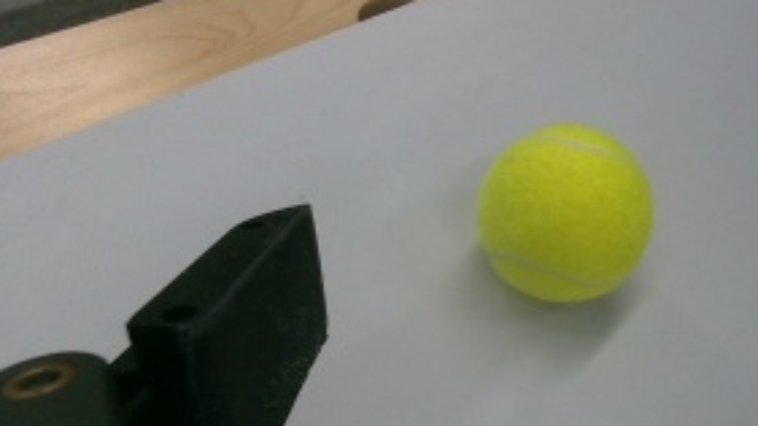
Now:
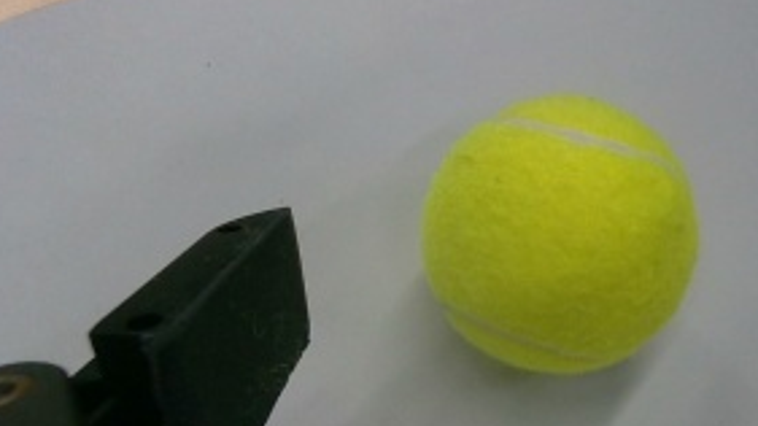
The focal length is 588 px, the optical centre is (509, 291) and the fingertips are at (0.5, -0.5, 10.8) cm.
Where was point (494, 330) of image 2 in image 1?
[525, 262]
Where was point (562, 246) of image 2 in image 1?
[567, 204]
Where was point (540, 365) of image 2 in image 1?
[554, 289]
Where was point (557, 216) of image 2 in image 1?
[564, 187]
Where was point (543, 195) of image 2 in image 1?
[556, 175]
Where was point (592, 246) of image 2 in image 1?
[584, 204]
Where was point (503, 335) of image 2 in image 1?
[530, 265]
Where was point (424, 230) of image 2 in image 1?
[481, 205]
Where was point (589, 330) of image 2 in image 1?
[584, 258]
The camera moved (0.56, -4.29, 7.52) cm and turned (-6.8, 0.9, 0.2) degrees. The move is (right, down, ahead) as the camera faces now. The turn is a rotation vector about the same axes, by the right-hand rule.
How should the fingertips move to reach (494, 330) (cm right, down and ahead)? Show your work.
In image 1: (525, 262)
Lens distortion: small
With the camera's turn undone = (525, 262) rotated by (6.8, -0.9, -0.2) degrees = (516, 191)
Shift in y = 191 - 330 = -139 px
Pixels from centre = 191 - 291 = -100 px
Depth = (focal length · move down - pixels from centre · move ahead) / shift = (588 · (-4.29) - (-100) · 7.52) / (-139) = (-2522.52 - (-752)) / (-139) = -1770.52 / (-139) = 12.7 cm
Right of the camera = (x - centre x) · depth / focal length = (494 - 509) · 12.7 / 588 = -0.3 cm
Down from the camera = (y - centre y) · depth / focal length = (330 - 291) · 12.7 / 588 = 0.8 cm
Offset = (right, down, depth) - fingertips = (-0.3, 0.8, 12.7) - (0.5, -0.5, 10.8) = (-0.8, 1.3, 1.9) cm
Between the fingers? no
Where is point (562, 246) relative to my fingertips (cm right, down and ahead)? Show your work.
In image 1: (567, 204)
Lens distortion: small
With the camera's turn undone = (567, 204) rotated by (6.8, -0.9, -0.2) degrees = (559, 131)
Shift in y = 131 - 246 = -115 px
Pixels from centre = 131 - 291 = -160 px
Depth = (focal length · move down - pixels from centre · move ahead) / shift = (588 · (-4.29) - (-160) · 7.52) / (-115) = (-2522.52 - (-1203.2)) / (-115) = -1319.32 / (-115) = 11.5 cm
Right of the camera = (x - centre x) · depth / focal length = (562 - 509) · 11.5 / 588 = 1.0 cm
Down from the camera = (y - centre y) · depth / focal length = (246 - 291) · 11.5 / 588 = -0.9 cm
Offset = (right, down, depth) - fingertips = (1.0, -0.9, 11.5) - (0.5, -0.5, 10.8) = (0.5, -0.4, 0.7) cm
Between the fingers? maybe
